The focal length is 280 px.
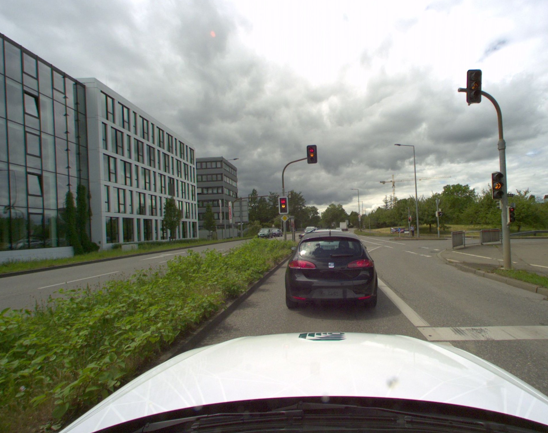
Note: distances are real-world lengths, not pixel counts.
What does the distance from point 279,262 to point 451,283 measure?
21.3ft

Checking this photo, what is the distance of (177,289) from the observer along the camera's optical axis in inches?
224

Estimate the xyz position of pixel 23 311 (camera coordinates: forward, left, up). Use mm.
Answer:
(6484, 4941, -1907)

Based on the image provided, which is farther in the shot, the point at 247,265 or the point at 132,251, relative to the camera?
the point at 132,251

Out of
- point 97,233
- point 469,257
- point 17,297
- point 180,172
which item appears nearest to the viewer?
point 17,297

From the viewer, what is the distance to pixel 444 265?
32.2 feet

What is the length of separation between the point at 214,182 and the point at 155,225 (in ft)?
112

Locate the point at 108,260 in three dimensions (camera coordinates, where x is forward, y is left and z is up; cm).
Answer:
(1648, 856, -236)

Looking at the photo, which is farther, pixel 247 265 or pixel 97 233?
pixel 97 233

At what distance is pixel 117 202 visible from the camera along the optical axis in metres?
37.3

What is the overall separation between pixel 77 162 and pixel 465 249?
38618 mm

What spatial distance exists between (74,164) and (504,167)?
39267 millimetres

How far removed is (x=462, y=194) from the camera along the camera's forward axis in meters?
55.6

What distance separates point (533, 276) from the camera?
5995 millimetres

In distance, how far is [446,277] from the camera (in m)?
7.49

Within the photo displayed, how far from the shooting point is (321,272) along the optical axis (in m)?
4.80

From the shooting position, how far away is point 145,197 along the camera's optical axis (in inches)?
1662

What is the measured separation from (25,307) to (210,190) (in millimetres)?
72003

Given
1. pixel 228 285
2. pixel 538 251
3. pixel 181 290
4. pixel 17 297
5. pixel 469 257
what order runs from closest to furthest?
pixel 181 290 < pixel 228 285 < pixel 17 297 < pixel 469 257 < pixel 538 251

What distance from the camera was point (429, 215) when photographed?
41.9 m

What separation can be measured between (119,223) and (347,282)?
3744 cm

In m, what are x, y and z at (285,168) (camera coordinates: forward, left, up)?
(18.98, -0.96, 3.13)
